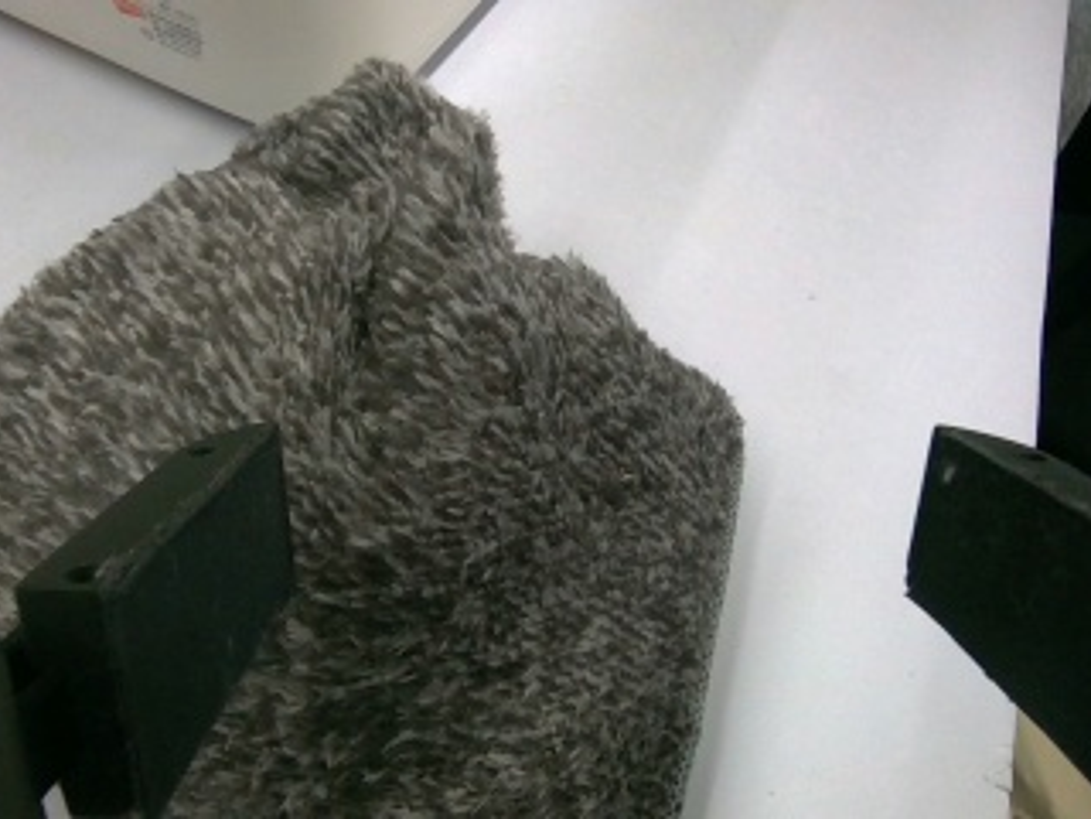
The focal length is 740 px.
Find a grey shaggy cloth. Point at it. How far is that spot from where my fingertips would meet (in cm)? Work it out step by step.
Where the fingertips would meet: pixel (598, 459), depth ≈ 11.4 cm
Grey shaggy cloth: pixel (311, 298), depth ≈ 11.4 cm
Forward = object depth − fingertip depth = 11.4 − 11.4 = 0.0 cm
Right of the fingertips ≈ -4.4 cm
Down from the fingertips ≈ -2.5 cm
Distance = √(forward² + right² + down²) = √(0.0² + (-4.4)² + (-2.5)²) = 5.1 cm
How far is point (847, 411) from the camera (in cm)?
19.4
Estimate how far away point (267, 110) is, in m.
0.216
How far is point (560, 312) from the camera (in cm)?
12.2
